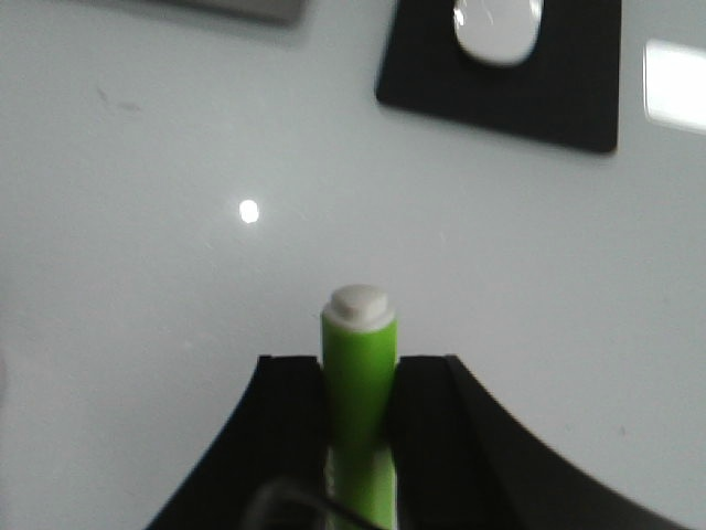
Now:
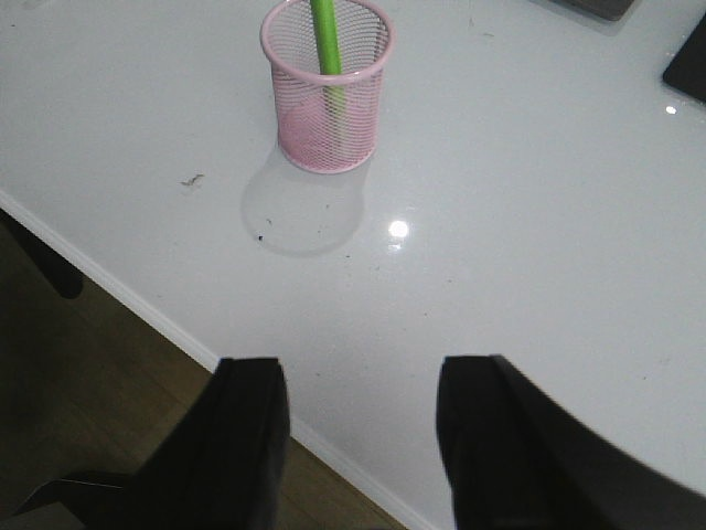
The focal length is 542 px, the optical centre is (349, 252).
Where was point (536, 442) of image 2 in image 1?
on the gripper
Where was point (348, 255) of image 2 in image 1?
out of view
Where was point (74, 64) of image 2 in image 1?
out of view
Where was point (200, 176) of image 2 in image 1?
out of view
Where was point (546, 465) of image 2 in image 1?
on the gripper
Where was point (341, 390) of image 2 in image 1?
out of view
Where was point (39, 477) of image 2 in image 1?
out of view
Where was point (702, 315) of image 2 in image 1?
hidden
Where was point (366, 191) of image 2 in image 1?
out of view
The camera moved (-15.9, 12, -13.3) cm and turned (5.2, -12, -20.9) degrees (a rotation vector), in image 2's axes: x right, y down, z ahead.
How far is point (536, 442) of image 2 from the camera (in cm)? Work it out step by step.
In image 1: it moves with the camera, so can't triangulate
Depth by eye ~ 8.3 cm
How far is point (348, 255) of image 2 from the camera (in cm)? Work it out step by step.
In image 1: out of view, so can't triangulate
Depth by eye ~ 39.3 cm
